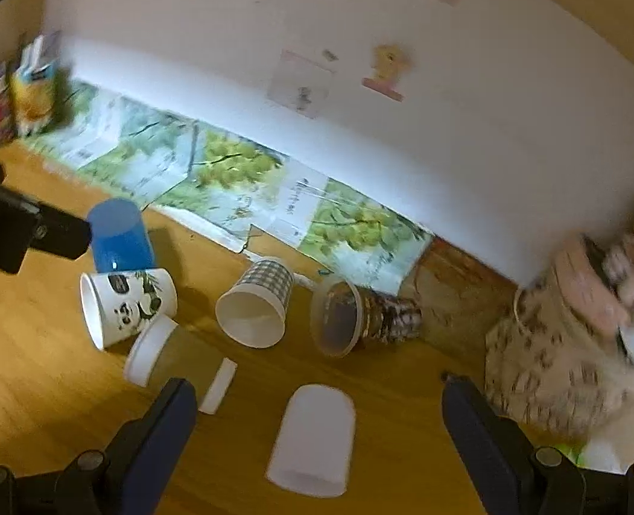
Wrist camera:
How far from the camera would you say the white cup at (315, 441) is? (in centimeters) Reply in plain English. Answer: Somewhere near 26.8 centimetres.
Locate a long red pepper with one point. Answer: I can't spot any long red pepper.
